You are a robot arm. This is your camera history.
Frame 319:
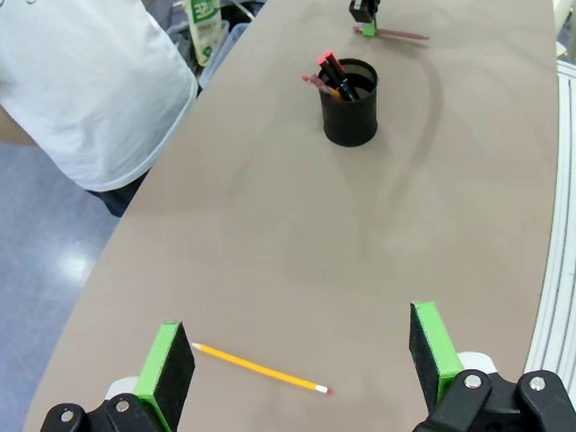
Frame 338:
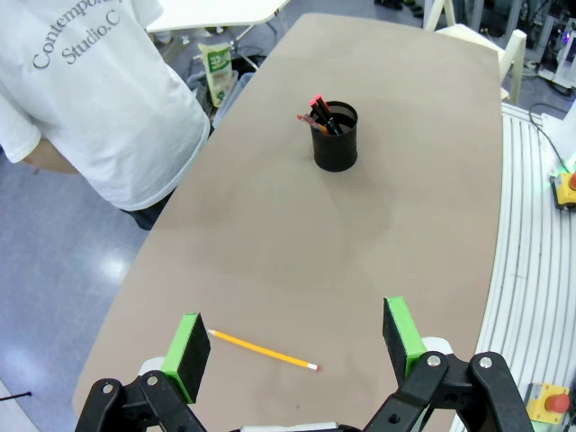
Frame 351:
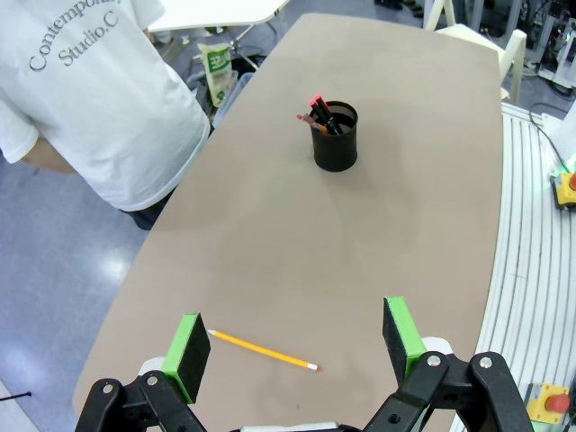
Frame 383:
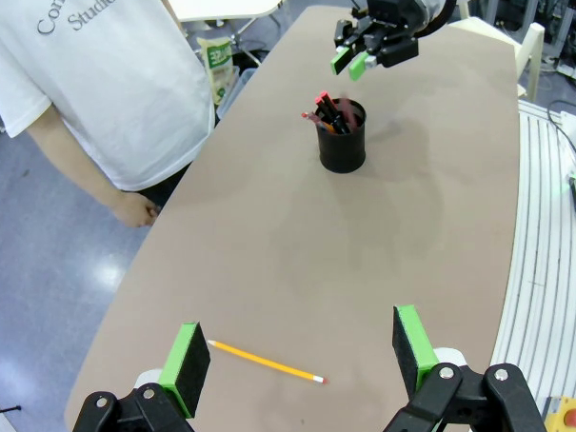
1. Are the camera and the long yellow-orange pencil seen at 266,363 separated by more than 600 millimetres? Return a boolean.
False
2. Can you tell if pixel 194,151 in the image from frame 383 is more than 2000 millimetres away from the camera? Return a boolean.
False
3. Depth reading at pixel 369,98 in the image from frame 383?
Approx. 672 millimetres.
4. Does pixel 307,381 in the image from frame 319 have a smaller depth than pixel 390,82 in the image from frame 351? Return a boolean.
True
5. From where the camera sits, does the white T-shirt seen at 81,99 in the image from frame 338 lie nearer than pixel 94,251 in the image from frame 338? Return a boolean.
True
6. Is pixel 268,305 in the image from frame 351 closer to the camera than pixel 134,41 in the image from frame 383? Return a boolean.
True
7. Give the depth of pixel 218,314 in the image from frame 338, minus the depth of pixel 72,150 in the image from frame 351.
-84 millimetres.
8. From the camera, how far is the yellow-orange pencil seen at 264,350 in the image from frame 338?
Approx. 461 millimetres.
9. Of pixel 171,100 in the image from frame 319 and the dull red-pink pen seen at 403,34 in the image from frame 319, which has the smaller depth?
The dull red-pink pen seen at 403,34 in the image from frame 319.
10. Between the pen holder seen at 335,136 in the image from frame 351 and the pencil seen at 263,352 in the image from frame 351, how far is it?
Approx. 353 millimetres.
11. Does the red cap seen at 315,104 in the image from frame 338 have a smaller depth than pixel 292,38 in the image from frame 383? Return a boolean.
True
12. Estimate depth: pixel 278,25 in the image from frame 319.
Approx. 745 millimetres.
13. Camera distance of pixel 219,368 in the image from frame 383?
Approx. 467 millimetres.
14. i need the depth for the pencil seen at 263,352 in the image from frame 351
Approx. 461 millimetres.
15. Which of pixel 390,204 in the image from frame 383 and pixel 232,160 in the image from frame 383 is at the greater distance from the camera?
Pixel 232,160 in the image from frame 383.
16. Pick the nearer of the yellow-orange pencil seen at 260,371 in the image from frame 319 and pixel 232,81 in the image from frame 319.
The yellow-orange pencil seen at 260,371 in the image from frame 319.
